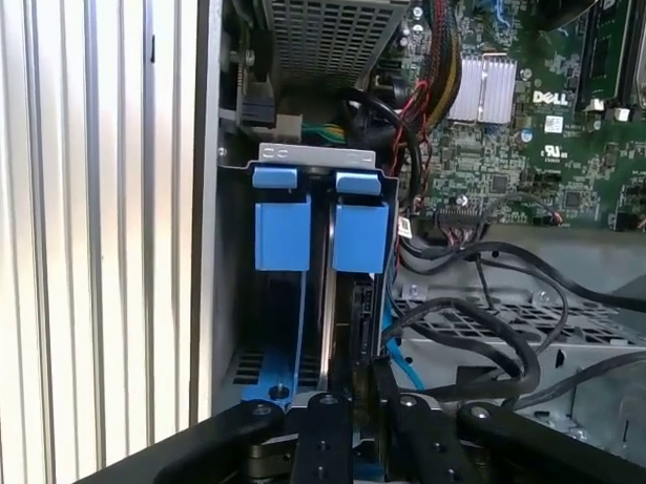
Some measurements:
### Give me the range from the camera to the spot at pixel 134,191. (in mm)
301 millimeters.

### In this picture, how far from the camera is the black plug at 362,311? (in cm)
17.1 centimeters.

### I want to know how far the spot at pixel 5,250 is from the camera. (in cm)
29.6 centimeters.

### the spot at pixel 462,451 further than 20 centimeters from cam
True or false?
False.

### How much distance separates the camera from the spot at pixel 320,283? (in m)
0.182 meters.

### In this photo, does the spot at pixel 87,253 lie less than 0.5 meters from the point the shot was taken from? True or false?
True.

